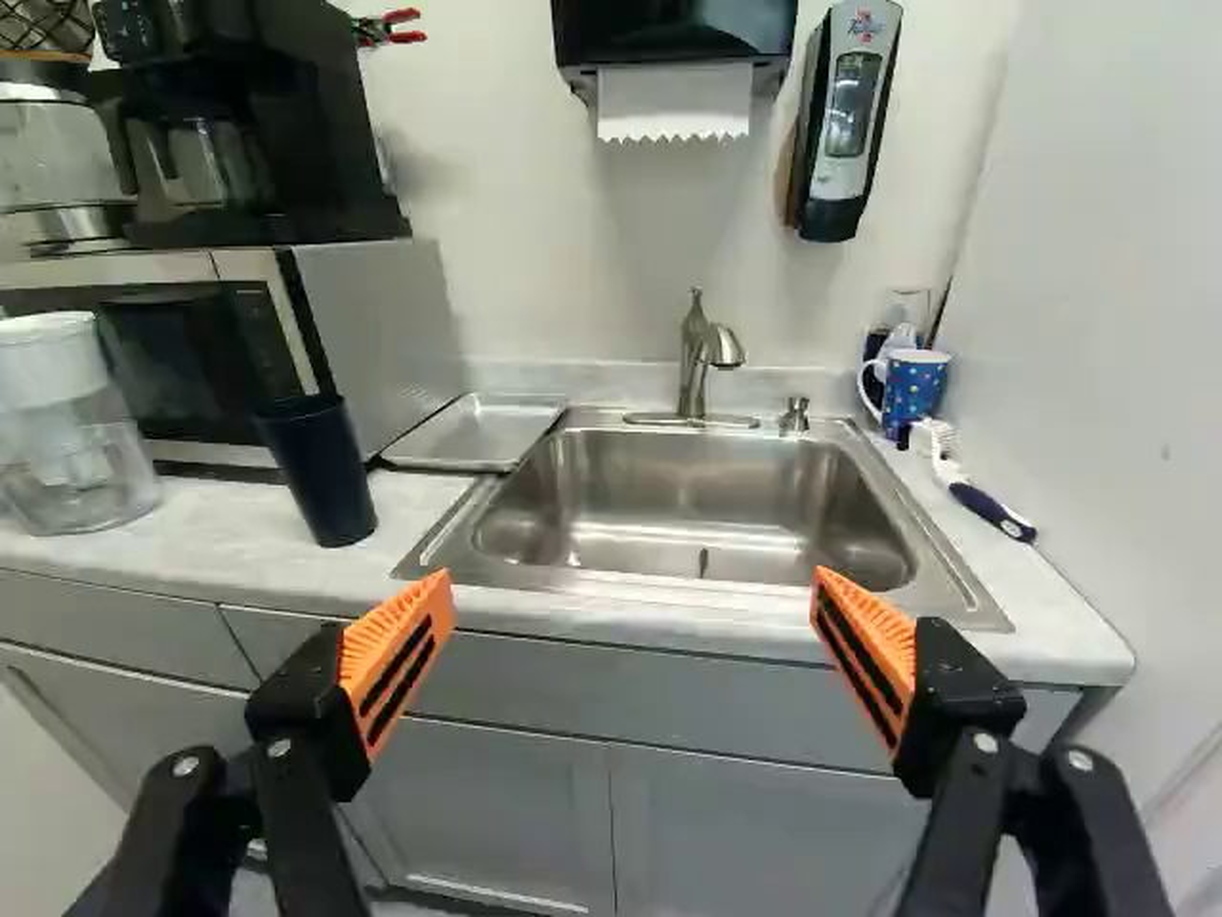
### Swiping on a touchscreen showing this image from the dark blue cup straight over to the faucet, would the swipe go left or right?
Right

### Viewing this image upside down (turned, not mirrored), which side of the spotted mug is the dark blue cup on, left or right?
Right

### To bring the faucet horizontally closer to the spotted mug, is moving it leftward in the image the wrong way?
Yes

